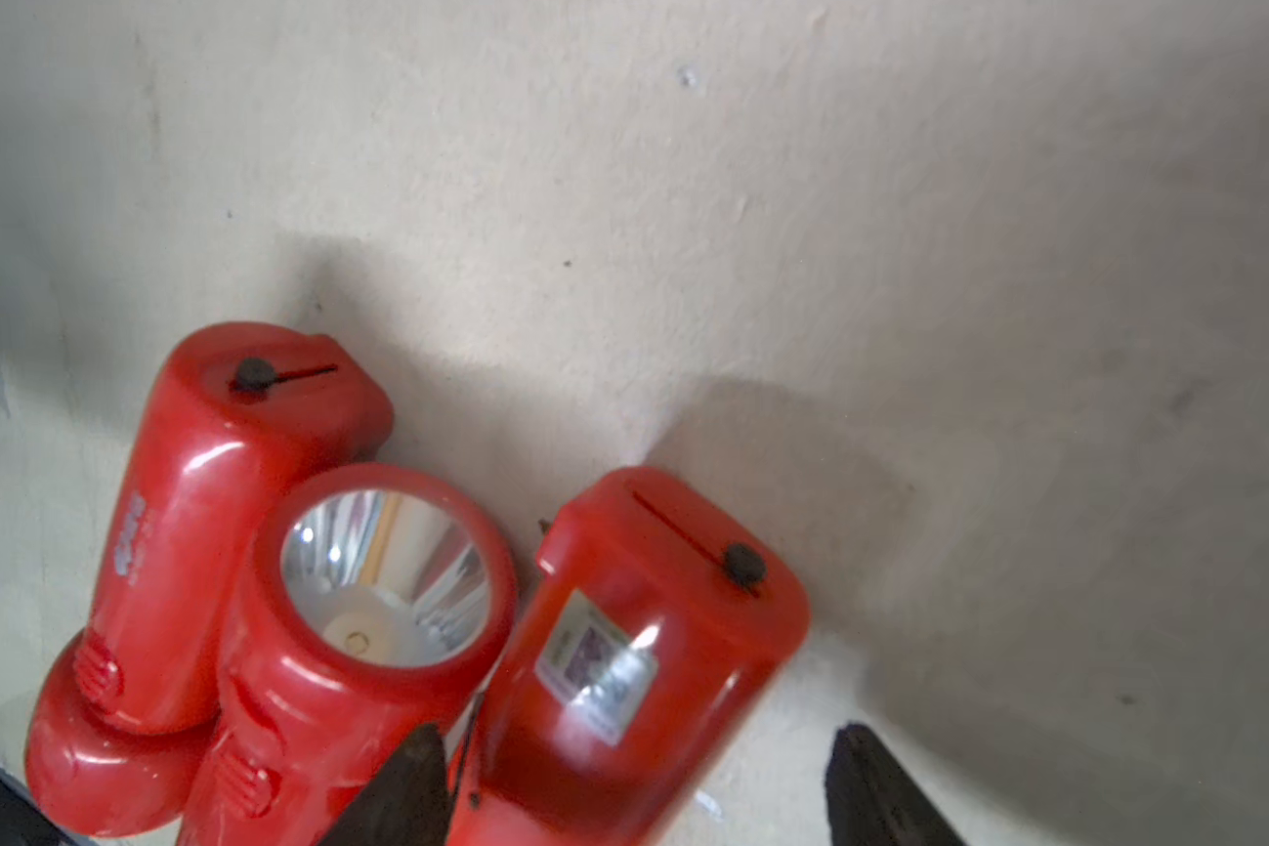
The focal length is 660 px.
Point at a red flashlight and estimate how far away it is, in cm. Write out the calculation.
Location: (660, 629)
Endpoints: (489, 688), (671, 816)
Size in pixels = sqrt((671 - 489)^2 + (816 - 688)^2) = 223 px
Real size ≈ 3.1 cm
Distance = focal length * real size / size in pixels = 660 * 3.1 / 223 = 9.2 cm
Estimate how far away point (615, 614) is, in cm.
8.8
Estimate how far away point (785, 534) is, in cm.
10.7
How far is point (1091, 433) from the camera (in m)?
0.09
